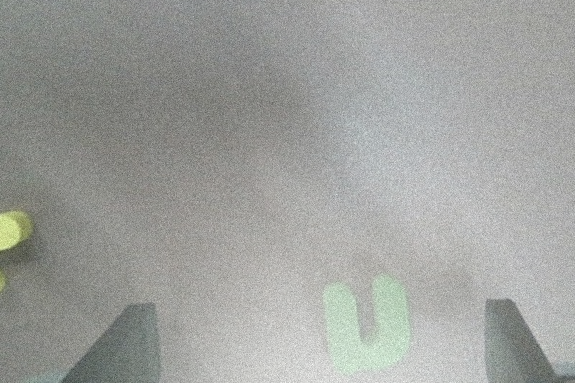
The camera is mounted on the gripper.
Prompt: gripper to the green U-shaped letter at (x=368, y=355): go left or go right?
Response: Right.

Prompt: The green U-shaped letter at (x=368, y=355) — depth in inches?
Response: 6.1 inches.

